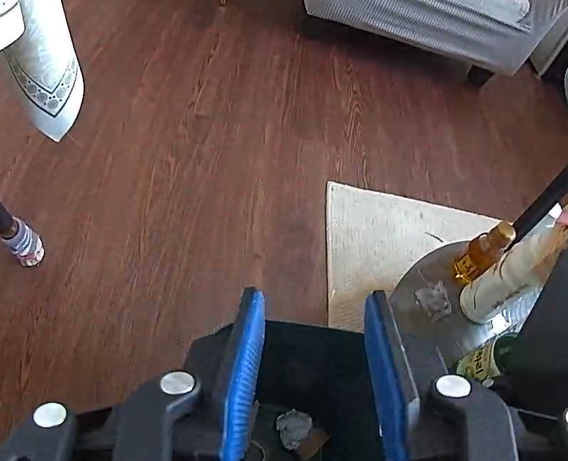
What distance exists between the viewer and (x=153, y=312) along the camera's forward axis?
0.635m

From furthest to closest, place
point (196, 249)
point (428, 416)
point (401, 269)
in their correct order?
1. point (401, 269)
2. point (196, 249)
3. point (428, 416)

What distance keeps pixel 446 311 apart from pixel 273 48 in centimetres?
81.2

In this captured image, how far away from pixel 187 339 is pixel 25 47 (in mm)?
455

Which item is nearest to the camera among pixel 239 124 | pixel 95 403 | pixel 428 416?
pixel 428 416

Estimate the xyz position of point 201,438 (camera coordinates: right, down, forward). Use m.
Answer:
(-0.016, 0.039, 0.073)

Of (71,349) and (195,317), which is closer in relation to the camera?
(71,349)

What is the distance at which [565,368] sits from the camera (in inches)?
3.82

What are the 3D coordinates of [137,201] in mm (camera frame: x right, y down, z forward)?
(-256, -47, 730)

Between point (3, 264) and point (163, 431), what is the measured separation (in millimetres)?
684

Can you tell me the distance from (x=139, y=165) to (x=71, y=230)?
7.21 inches

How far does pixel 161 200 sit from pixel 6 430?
46.8 cm

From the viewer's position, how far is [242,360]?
95 mm

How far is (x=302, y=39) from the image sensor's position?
3.726ft

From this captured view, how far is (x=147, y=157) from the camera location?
78.5 centimetres

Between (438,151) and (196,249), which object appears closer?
(196,249)

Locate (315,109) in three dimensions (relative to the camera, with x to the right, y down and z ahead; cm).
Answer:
(7.2, -28.0, 97.8)

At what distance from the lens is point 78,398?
532 millimetres

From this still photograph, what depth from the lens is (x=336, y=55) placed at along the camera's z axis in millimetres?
1132

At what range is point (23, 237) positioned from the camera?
56.4cm

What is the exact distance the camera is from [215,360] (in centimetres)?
9.6

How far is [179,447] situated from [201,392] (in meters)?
0.015

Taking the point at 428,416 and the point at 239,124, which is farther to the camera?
the point at 239,124
